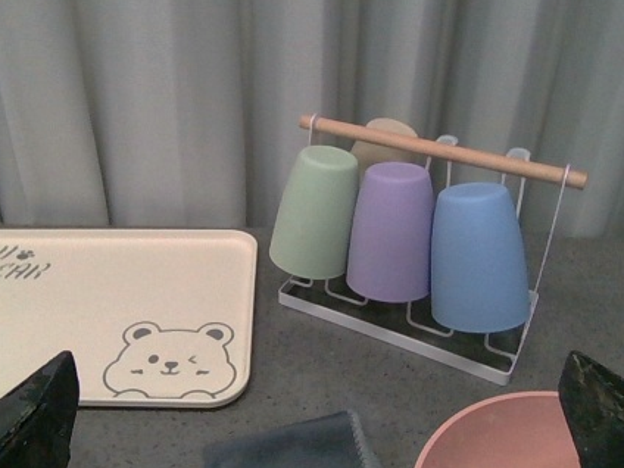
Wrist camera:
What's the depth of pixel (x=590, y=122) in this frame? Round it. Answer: The camera is separated from pixel (x=590, y=122) by 70 centimetres.
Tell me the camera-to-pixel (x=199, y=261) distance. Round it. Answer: From where the picture was taken, pixel (x=199, y=261) is about 66 centimetres away.
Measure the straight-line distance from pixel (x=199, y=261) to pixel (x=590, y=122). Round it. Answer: The straight-line distance between pixel (x=199, y=261) and pixel (x=590, y=122) is 47 centimetres.
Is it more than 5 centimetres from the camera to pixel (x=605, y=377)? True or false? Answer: True
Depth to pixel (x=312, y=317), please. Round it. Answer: Relative to the camera, pixel (x=312, y=317) sits at a depth of 59 centimetres.
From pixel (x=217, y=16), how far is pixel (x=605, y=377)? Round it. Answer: The distance from pixel (x=217, y=16) to pixel (x=605, y=377) is 59 centimetres.
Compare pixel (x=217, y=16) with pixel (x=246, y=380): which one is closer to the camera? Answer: Out of pixel (x=217, y=16) and pixel (x=246, y=380), closest to the camera is pixel (x=246, y=380).
